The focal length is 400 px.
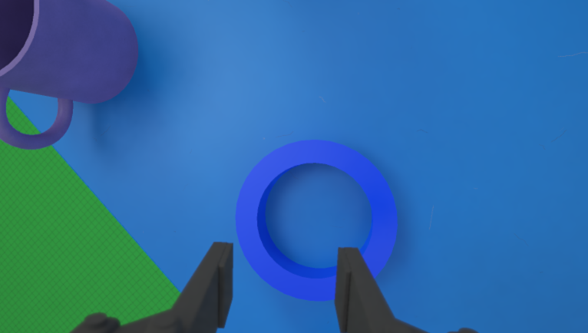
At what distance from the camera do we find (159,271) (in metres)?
1.192

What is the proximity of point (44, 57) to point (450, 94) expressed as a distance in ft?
0.812

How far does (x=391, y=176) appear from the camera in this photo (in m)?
0.273

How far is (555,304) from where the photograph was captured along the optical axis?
0.259m

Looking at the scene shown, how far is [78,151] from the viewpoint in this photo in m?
0.311

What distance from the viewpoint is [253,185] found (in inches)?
10.40

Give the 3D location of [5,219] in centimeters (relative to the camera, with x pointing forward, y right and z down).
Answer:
(127.4, -93.6, 17.4)

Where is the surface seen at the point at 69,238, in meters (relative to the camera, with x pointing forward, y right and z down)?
(1.238, -0.705, 0.226)

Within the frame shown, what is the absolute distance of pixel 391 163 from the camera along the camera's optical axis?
10.73 inches

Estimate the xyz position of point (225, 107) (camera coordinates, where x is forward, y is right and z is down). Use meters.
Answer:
(0.290, -0.050, -0.043)

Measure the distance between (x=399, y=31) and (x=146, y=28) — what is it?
0.603 ft

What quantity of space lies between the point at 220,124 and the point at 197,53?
0.054 m

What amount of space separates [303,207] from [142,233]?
128mm

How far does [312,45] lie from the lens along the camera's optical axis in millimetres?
279

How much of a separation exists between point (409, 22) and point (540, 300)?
201mm

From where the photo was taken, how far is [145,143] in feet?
0.989

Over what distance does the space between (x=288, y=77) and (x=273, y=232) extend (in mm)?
111

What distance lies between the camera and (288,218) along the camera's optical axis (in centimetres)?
28.5
